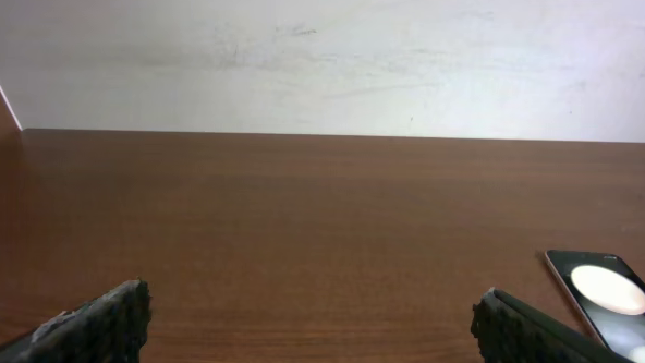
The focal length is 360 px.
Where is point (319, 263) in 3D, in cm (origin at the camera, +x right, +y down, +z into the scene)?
(-0.3, 8.0, 34.6)

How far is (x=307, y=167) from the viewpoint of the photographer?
0.516 m

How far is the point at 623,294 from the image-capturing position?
308 millimetres

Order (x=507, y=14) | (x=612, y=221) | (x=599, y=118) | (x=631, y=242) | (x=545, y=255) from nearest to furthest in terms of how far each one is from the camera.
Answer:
(x=545, y=255), (x=631, y=242), (x=612, y=221), (x=507, y=14), (x=599, y=118)

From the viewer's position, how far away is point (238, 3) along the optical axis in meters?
0.523

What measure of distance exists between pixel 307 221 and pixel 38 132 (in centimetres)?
54.2

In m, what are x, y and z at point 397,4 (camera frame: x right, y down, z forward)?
(0.110, -0.260, 0.519)

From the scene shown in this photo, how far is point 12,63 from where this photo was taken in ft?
1.891

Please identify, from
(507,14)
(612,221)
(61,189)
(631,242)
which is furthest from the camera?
(507,14)

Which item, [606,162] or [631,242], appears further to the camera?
[606,162]

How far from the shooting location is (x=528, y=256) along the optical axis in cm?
35.9

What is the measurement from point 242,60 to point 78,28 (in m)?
0.259

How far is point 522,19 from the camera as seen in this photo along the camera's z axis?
0.523 metres

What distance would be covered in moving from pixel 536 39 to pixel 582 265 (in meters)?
0.363

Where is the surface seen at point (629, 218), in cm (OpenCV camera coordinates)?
(36.3, 4.4, 41.8)

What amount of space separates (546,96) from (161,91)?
639mm

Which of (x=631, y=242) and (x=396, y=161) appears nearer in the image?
(x=631, y=242)

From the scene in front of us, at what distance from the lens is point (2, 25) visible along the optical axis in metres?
0.548

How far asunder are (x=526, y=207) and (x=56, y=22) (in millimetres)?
732

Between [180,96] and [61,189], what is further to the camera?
[180,96]

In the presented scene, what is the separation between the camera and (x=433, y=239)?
380 mm

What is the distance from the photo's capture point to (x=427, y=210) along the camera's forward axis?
1.400 feet

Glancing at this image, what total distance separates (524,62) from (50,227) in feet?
2.242
